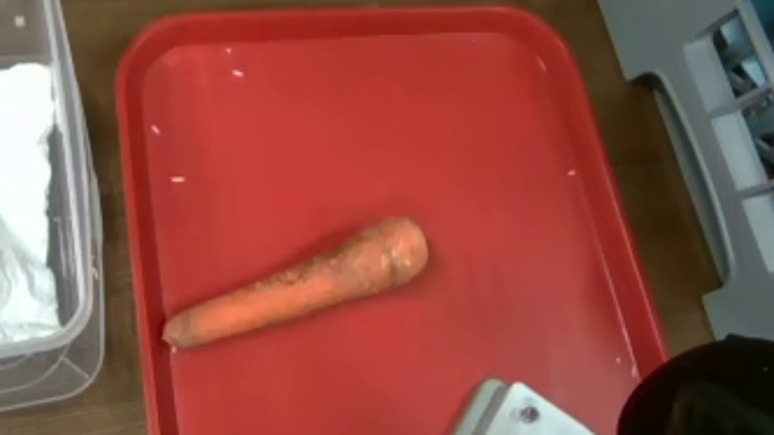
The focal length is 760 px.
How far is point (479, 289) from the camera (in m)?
0.443
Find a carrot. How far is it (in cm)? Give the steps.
Position in the image: (380, 257)
Endpoints: (187, 346), (424, 237)
Apparent span = sqrt((424 - 187)**2 + (346 - 237)**2) = 261 px
Actual span ~ 13.6 cm
Depth = focal length * actual span / apparent span = 760 * 13.6 / 261 = 39.6 cm
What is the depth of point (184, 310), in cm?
38.9
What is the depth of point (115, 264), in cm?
40.0
